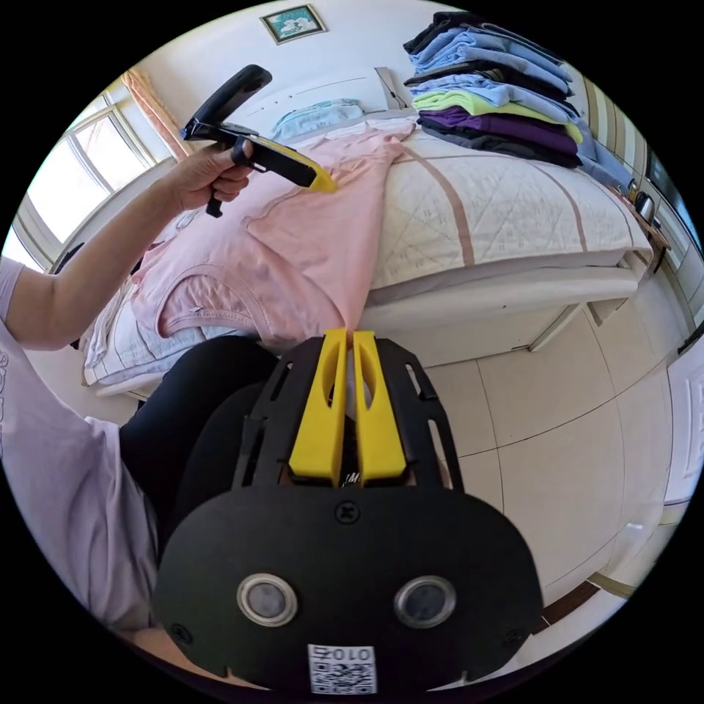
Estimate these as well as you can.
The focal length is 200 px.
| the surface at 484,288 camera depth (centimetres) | 21 |
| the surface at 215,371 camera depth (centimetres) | 20 |
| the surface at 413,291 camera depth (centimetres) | 22 |
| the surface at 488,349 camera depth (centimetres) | 56 |
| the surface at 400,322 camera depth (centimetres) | 25 |
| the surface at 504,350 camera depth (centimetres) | 58 |
